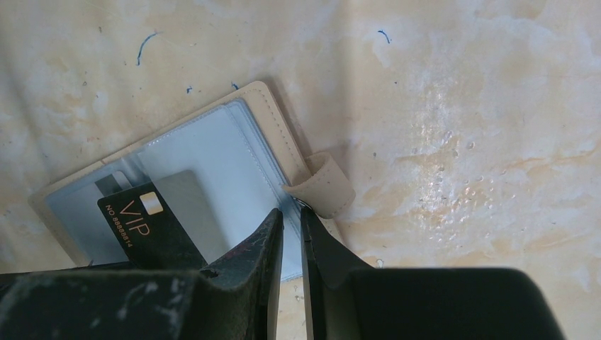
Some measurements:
1. What lateral offset separates the black card at (155,241) from the gripper's fingertips?
Left: 72 mm.
